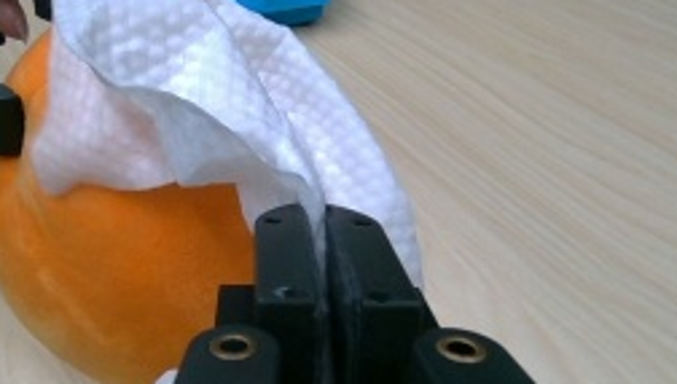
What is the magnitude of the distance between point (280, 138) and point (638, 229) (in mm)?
252

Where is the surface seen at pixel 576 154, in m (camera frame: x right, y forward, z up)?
(0.126, 0.336, 0.020)

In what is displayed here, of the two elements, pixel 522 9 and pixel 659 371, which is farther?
pixel 522 9

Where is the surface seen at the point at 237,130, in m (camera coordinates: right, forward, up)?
(-0.017, 0.097, 0.010)

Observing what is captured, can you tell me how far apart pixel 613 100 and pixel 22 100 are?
0.334m

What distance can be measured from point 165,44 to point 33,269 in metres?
0.085

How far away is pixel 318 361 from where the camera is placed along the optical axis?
79mm

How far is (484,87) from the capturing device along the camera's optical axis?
375 mm

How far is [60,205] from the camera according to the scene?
0.443 feet

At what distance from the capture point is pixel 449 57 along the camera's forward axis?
0.397 meters

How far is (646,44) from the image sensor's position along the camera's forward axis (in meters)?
0.418

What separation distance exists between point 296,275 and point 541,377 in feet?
0.633

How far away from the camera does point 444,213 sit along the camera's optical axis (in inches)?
11.79

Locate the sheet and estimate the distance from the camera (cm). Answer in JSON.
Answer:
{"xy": [369, 173], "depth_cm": 12.7}

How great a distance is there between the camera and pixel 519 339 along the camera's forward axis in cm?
25.2

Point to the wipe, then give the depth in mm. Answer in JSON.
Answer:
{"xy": [184, 89], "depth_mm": 98}

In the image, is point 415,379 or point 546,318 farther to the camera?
point 546,318

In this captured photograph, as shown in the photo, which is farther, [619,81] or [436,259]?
[619,81]

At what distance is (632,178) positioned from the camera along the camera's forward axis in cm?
32.5
